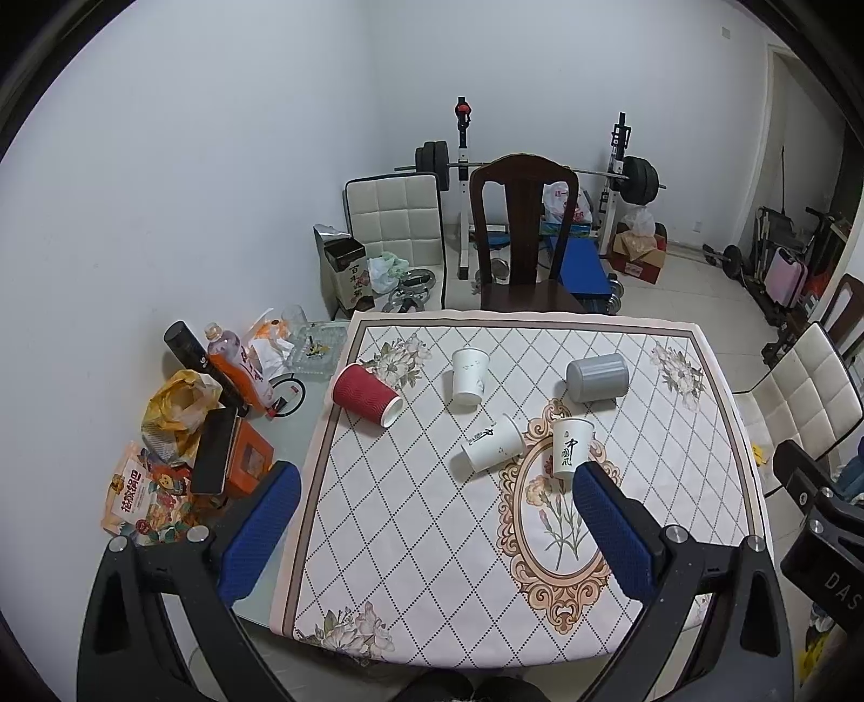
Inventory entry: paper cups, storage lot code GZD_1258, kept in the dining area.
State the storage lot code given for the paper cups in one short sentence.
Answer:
The storage lot code for the paper cups is GZD_1258.
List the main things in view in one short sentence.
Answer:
There are several cups on a cloth-covered table, with chairs, a barbell on a rack and some packaged goods around it.
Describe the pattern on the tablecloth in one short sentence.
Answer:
It has a dotted diamond lattice with flowers in the corners and an ornate oval frame around more flowers.
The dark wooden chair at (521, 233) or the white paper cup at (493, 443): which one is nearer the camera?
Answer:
The white paper cup.
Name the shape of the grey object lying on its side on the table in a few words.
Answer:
Roughly a cylinder
